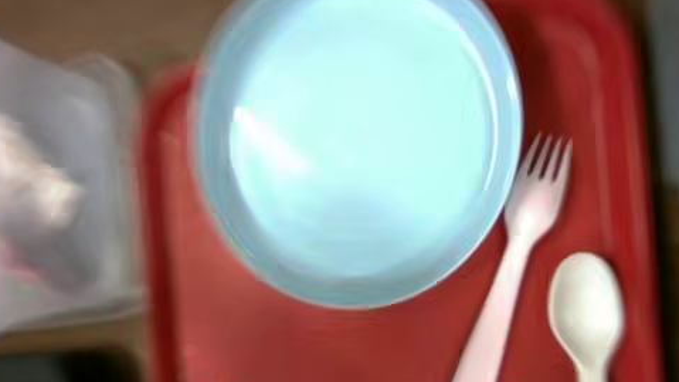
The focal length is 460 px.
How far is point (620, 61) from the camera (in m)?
0.214
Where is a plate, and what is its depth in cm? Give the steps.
Location: (356, 135)
Opposite edges: (194, 146), (519, 146)
Size in the image = 519 − 194 = 325 px
Real size ≈ 18.3 cm
Distance = focal length × real size ÷ size in the image = 460 × 18.3 ÷ 325 = 25.9 cm
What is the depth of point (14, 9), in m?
0.373
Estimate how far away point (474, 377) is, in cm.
24.3
